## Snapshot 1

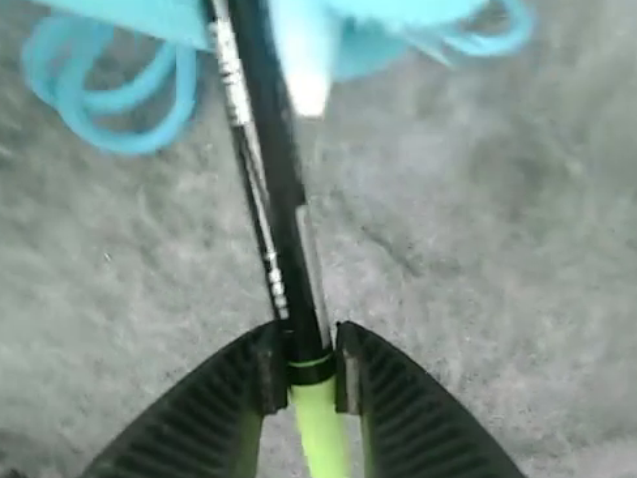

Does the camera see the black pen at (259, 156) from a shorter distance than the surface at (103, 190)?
Yes.
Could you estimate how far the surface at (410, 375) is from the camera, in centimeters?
11.3 cm.
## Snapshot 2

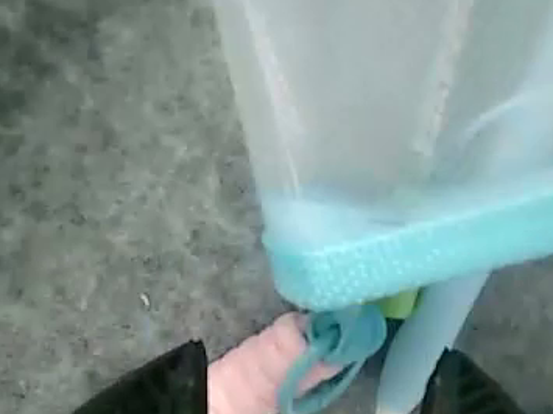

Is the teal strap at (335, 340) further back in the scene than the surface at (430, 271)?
Yes.
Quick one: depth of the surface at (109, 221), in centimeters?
13.8 cm.
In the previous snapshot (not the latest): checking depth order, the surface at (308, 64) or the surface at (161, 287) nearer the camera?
The surface at (308, 64).
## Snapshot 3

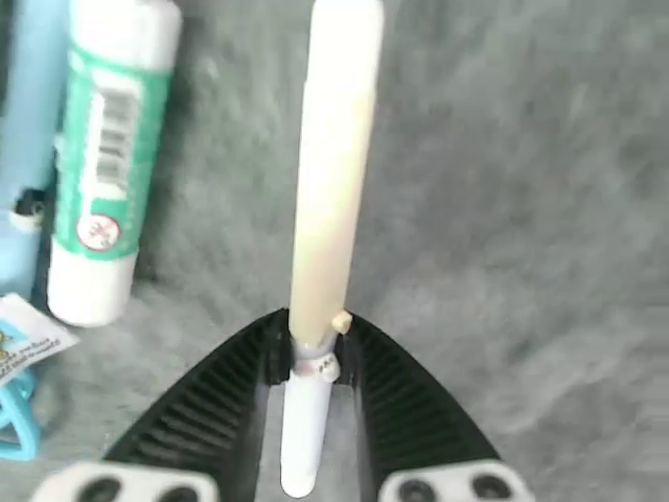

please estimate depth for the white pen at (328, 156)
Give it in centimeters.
9.7 cm.
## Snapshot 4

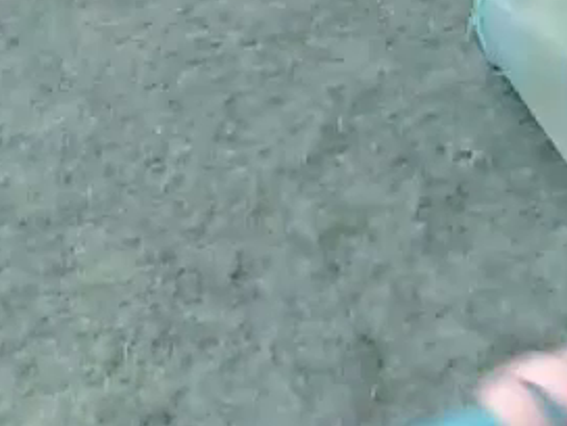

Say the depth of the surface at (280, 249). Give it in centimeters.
28.9 cm.
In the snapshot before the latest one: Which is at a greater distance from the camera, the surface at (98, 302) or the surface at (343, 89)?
The surface at (98, 302).
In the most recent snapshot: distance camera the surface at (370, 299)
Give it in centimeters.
26.9 cm.
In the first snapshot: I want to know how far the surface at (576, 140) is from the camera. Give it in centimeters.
17.8 cm.
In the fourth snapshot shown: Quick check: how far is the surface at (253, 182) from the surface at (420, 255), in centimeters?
6.5 cm.
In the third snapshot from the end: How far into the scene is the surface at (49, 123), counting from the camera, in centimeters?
13.3 cm.
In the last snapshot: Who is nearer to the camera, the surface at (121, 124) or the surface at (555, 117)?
The surface at (555, 117).
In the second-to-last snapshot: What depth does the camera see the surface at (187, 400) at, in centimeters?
9.3 cm.
